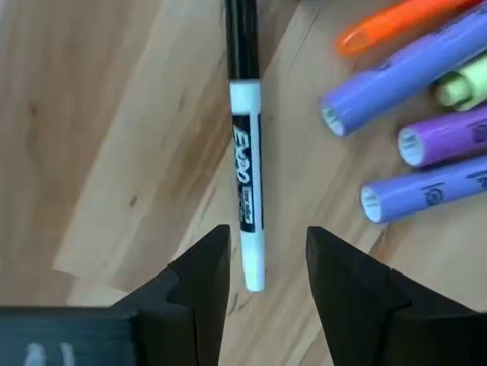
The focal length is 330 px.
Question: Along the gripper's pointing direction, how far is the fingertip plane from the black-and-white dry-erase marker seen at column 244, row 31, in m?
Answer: 0.030

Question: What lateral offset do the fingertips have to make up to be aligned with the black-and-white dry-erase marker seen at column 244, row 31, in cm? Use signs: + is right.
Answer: -1.0

